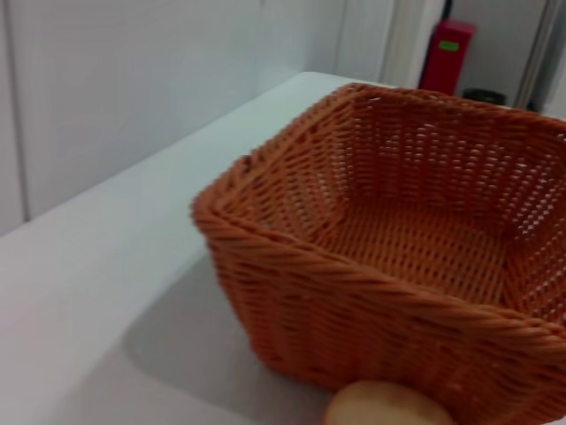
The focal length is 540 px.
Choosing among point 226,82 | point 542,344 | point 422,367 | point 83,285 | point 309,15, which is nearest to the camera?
point 542,344

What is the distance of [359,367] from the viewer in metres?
0.258

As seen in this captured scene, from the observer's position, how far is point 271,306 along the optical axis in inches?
10.00

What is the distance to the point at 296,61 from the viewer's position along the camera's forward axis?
0.819m

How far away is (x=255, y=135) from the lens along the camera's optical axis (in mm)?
625

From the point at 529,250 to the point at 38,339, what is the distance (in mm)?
339

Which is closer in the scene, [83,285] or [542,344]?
[542,344]

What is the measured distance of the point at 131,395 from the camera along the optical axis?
0.282 metres

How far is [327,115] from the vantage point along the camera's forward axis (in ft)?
1.366

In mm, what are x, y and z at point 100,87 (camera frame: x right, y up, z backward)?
(-142, 103, -437)

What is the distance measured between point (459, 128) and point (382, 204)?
8.7 cm

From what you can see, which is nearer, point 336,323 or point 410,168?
point 336,323

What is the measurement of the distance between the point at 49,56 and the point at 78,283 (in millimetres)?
161

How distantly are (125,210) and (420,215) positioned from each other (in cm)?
24.6

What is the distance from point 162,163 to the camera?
52.7 centimetres

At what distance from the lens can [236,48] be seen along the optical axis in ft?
2.076

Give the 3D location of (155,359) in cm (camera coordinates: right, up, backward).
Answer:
(-6.9, -8.1, -30.5)

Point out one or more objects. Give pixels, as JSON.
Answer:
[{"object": "egg yolk pastry", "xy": [388, 405]}]
